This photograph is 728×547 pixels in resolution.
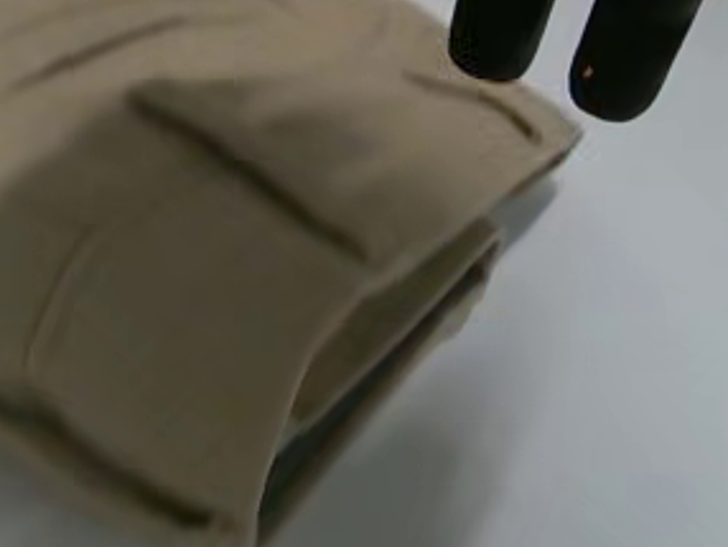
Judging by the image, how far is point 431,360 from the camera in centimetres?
34.5

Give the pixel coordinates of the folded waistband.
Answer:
(207, 337)

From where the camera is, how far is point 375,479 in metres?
0.308

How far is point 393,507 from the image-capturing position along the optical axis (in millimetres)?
305

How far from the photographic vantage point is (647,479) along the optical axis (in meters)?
0.344

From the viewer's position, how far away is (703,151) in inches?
19.12

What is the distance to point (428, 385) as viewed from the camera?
1.111 feet

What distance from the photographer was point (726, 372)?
38.8cm
